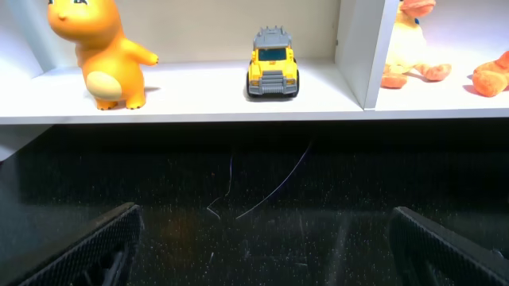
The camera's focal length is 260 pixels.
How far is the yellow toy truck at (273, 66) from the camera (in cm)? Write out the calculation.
True size: about 8.3 cm
Endpoints: (273, 28), (273, 94)
Size in the image = 94 - 28 = 66 px
Depth = focal length * true size / size in the image = 260 * 8.3 / 66 = 32.7 cm
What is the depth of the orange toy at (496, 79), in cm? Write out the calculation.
True size: about 3.9 cm
Endpoints: (488, 62), (502, 90)
Size in the image = sqrt((502 - 488)^2 + (90 - 62)^2) = 31 px
Depth = focal length * true size / size in the image = 260 * 3.9 / 31 = 32.7 cm
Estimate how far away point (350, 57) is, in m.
0.350
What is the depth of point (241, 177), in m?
0.347
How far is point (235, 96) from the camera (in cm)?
34.6
